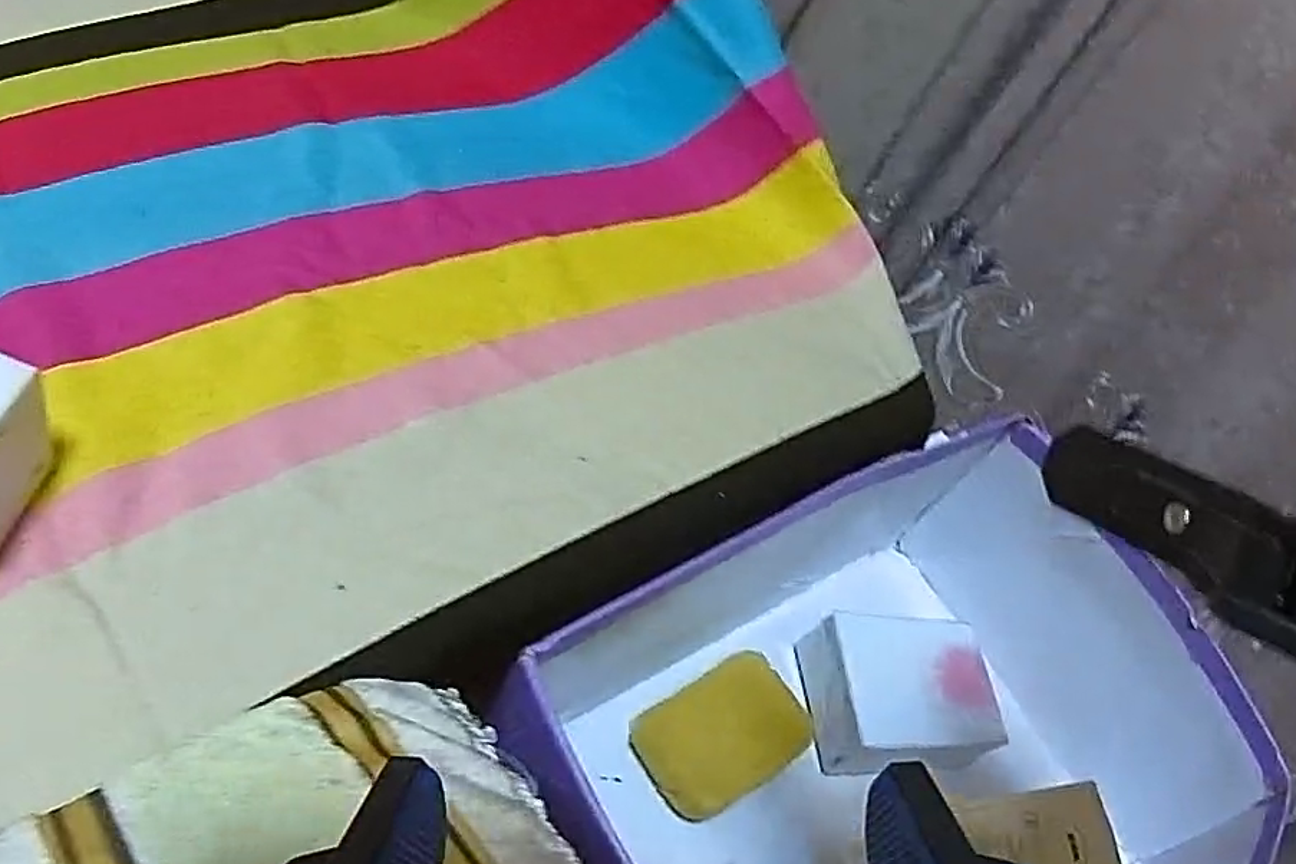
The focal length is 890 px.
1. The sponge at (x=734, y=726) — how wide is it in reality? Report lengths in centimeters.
I'd estimate 6.6 cm.
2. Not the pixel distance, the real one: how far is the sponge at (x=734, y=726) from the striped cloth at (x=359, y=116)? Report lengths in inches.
Around 12.3 in, point to point.
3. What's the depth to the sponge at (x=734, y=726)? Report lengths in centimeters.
33.9 cm, roughly.
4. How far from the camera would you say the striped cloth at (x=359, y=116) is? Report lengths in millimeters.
Estimated at 350 mm.
